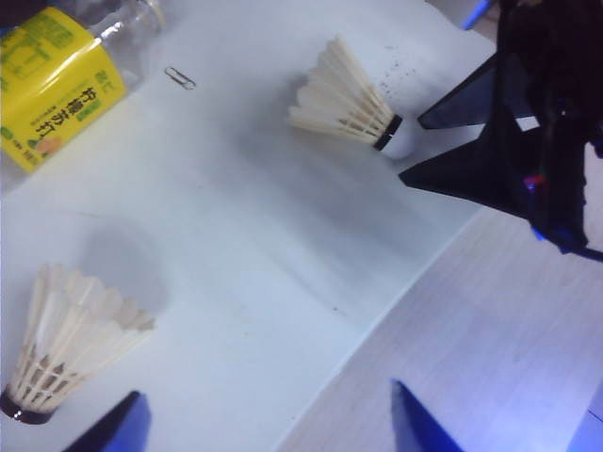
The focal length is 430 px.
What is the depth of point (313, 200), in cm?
28.8
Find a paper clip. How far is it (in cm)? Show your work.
Pixel: (179, 76)
Opposite edges: (165, 68), (194, 88)
Size in the image = √((194 - 165)² + (88 - 68)²) = 35 px
Real size ≈ 2.8 cm
Distance = focal length × real size / size in the image = 430 × 2.8 / 35 = 34.4 cm
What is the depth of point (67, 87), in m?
0.257
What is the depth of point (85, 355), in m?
0.204
